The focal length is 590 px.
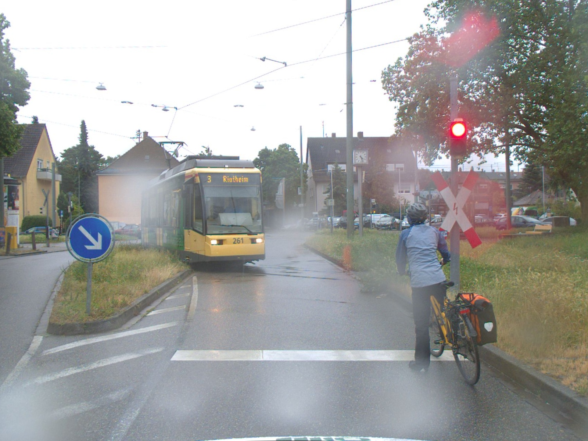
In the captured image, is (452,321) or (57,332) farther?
(57,332)

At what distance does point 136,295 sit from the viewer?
34.6 feet

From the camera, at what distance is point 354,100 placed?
1041 inches

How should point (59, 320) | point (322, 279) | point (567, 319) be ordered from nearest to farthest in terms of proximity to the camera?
point (567, 319) < point (59, 320) < point (322, 279)

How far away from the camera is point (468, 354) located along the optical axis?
5480 mm

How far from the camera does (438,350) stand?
6.52 meters

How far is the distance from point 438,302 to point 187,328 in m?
3.93

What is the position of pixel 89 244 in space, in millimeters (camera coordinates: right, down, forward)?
(-2959, 328, 8591)

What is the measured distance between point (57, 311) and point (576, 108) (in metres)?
26.6

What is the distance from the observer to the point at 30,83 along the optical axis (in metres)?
29.3

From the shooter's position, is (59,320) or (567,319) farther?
(59,320)

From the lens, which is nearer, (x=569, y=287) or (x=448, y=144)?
(x=569, y=287)

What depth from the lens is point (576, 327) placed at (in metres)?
6.83

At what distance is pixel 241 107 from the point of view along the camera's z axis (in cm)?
2398

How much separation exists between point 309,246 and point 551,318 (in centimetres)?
2515

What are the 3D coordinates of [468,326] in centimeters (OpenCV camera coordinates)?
(159, 92, 540)

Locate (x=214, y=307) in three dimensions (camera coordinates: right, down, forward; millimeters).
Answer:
(-1214, 1248, 8993)

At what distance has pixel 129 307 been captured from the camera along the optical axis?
8.81 m

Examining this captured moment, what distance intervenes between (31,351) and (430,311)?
546 cm

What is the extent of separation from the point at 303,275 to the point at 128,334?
8.26 metres

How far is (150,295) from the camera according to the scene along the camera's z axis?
10.8 meters

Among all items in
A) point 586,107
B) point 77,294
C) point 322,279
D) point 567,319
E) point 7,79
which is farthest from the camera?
point 7,79

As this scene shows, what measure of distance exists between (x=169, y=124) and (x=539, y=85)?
86.9 ft
